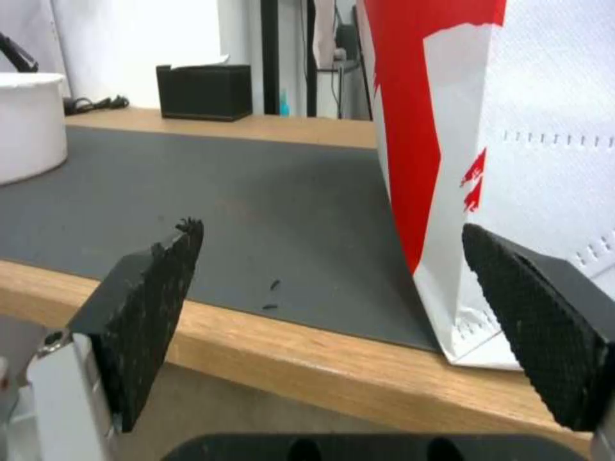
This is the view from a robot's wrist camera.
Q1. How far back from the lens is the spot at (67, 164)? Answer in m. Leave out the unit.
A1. 0.478

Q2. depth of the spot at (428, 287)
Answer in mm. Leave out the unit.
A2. 217

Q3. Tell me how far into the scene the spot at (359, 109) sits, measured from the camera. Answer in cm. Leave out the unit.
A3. 285.5

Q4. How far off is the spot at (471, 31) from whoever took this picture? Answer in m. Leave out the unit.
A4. 0.156

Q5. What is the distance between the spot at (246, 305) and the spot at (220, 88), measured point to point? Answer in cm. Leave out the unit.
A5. 61.0

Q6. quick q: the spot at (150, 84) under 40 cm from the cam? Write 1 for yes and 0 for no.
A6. 0

